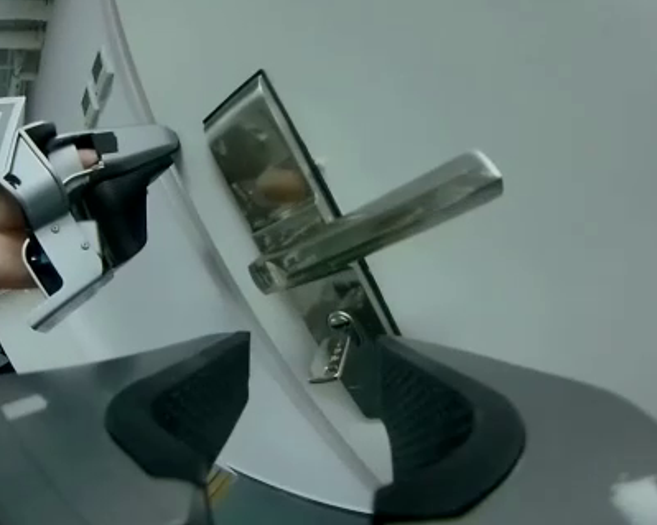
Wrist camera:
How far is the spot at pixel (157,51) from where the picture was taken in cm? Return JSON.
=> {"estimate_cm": 15.2}
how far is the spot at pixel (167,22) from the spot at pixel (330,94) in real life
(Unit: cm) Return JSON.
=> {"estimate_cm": 18.8}
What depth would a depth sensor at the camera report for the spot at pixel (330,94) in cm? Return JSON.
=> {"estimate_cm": 13.7}
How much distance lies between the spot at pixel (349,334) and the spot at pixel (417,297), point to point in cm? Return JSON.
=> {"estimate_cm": 6.4}
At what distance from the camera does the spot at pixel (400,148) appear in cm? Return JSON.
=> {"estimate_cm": 14.1}
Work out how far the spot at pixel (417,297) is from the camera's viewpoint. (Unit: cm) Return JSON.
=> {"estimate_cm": 18.6}
